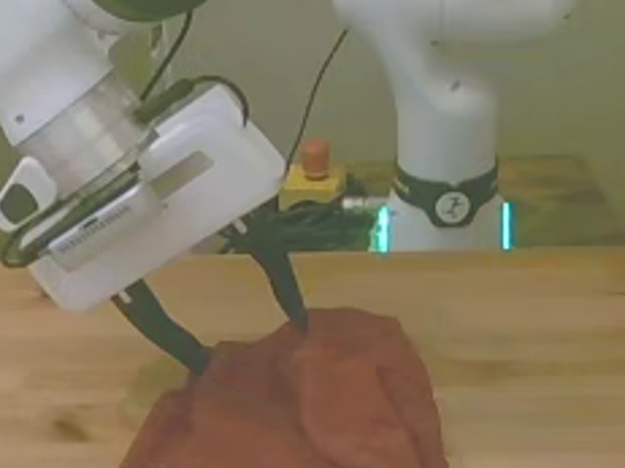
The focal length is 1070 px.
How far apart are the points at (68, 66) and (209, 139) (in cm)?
10.0
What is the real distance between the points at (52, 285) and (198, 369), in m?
0.123
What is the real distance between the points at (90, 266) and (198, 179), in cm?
11.0
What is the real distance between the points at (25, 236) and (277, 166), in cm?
18.5
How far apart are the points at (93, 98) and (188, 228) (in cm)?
10.7
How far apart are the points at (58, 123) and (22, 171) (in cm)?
4.9
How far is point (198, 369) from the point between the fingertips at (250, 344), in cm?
4.3
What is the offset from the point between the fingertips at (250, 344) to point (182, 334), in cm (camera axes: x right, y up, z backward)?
-5.1, 0.8, -0.5
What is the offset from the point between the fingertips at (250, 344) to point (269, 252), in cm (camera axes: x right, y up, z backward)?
1.5, 6.5, 4.4
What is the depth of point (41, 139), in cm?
68.4
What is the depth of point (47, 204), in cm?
72.0
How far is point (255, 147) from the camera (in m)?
0.700
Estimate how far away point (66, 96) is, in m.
0.675
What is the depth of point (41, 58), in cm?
66.8
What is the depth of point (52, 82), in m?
0.674
